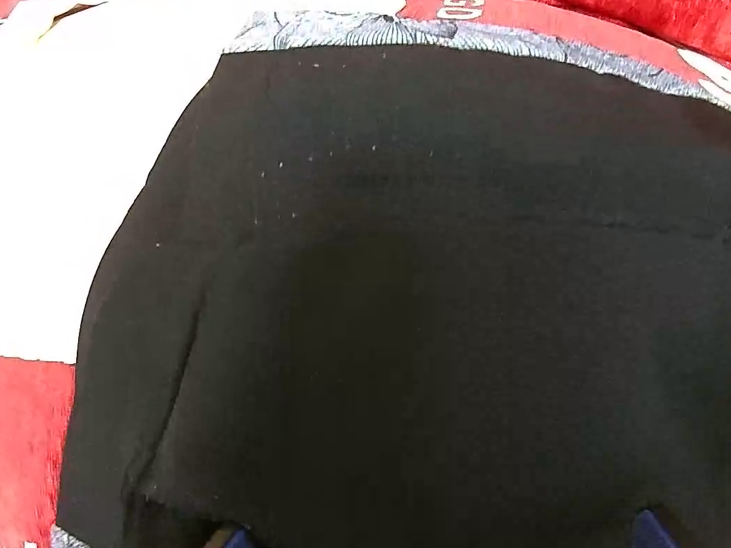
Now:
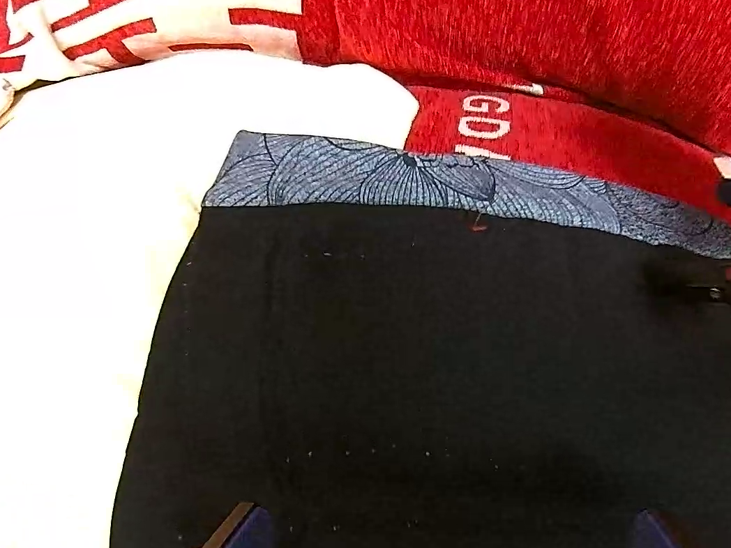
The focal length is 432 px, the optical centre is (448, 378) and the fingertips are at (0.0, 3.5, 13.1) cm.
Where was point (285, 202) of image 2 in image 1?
[287, 47]
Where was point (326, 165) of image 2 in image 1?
[322, 24]
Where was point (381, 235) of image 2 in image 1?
[361, 57]
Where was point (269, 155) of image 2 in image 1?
[277, 22]
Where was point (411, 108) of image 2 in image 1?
[399, 3]
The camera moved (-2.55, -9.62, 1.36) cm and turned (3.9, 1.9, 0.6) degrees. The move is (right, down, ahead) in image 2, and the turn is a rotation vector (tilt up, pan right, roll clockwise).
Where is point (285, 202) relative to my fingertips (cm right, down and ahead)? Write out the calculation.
Match in image 1: (287, 47)
Lens distortion: too large to triangulate
Depth by eye ≈ 17.5 cm
Right of the camera ≈ -7.4 cm
Down from the camera ≈ -8.0 cm
Offset = (right, down, depth) - fingertips = (-7.4, -8.0, 17.5) - (0.0, 3.5, 13.1) = (-7.4, -11.5, 4.4) cm
If I closed now, would that point be between the fingertips? no
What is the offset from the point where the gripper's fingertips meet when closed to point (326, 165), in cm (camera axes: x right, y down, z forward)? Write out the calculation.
Match in image 1: (322, 24)
Lens distortion: too large to triangulate
Depth by eye ≈ 18.4 cm
Right of the camera ≈ -5.9 cm
Down from the camera ≈ -10.2 cm
Offset = (right, down, depth) - fingertips = (-5.9, -10.2, 18.4) - (0.0, 3.5, 13.1) = (-5.9, -13.7, 5.3) cm
If I closed now, would that point be between the fingertips? no
